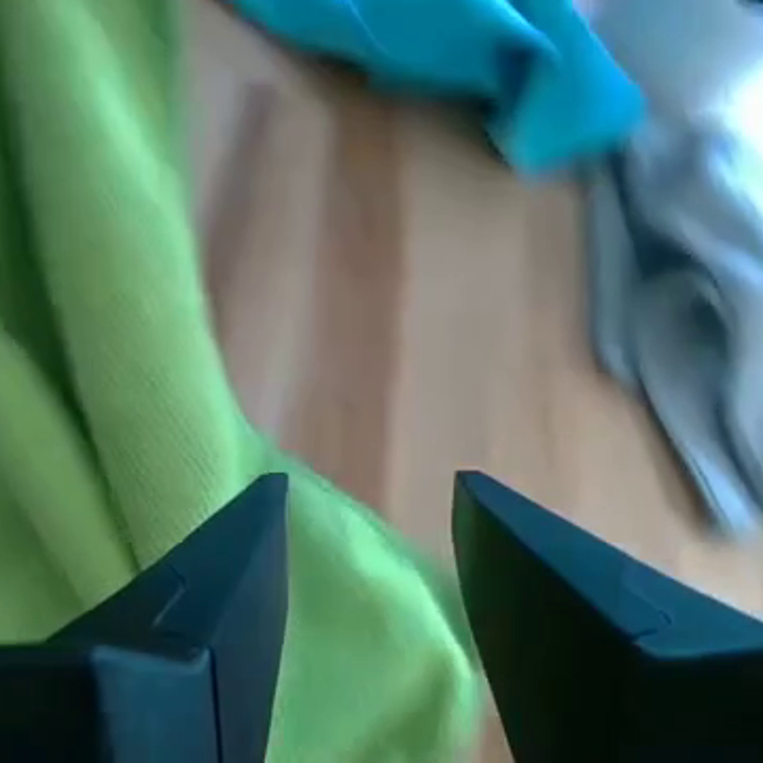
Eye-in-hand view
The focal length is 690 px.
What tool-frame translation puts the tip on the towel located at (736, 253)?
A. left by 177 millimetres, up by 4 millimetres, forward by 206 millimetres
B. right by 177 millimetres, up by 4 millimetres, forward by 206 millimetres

B

